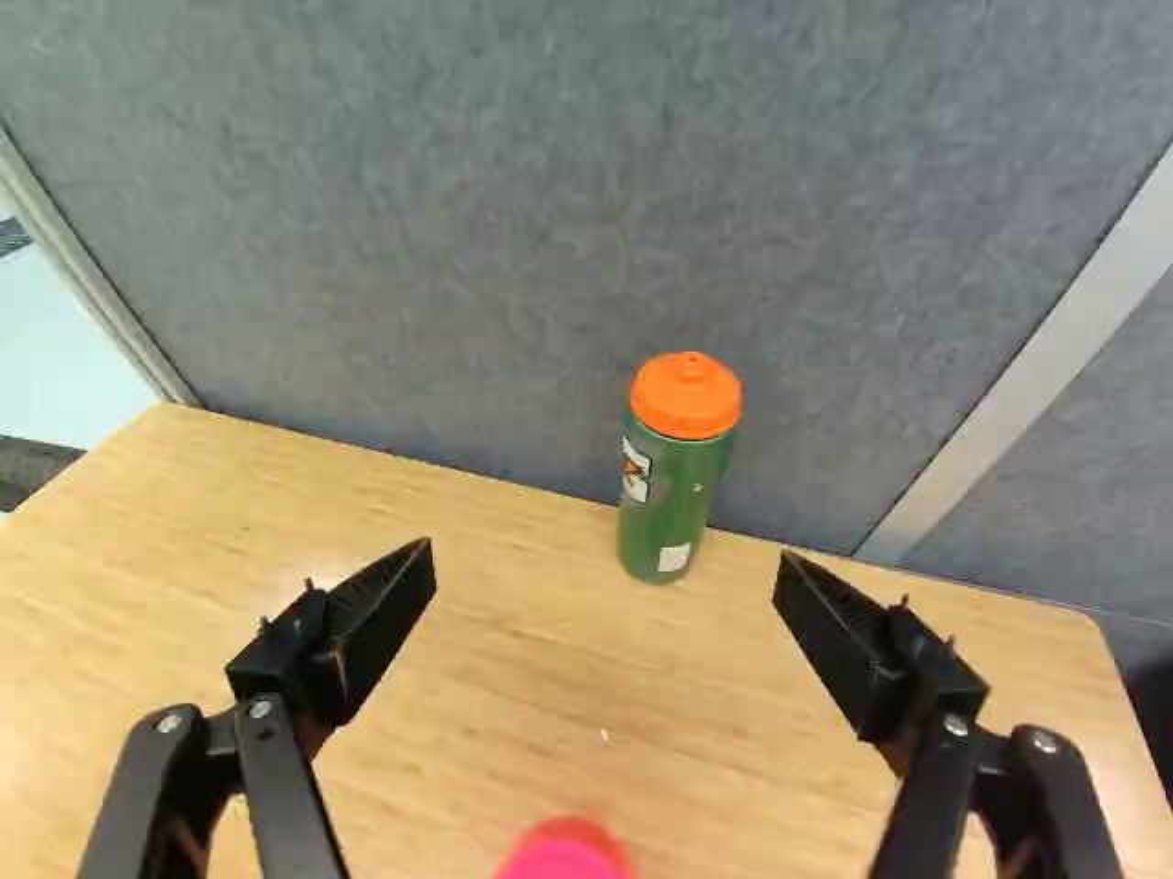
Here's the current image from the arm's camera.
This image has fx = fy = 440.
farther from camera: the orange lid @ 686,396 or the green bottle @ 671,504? The green bottle, I'd say.
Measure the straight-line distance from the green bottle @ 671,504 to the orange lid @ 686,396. Somewhere around 8.5 centimeters.
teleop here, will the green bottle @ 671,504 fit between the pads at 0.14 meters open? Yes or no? Yes
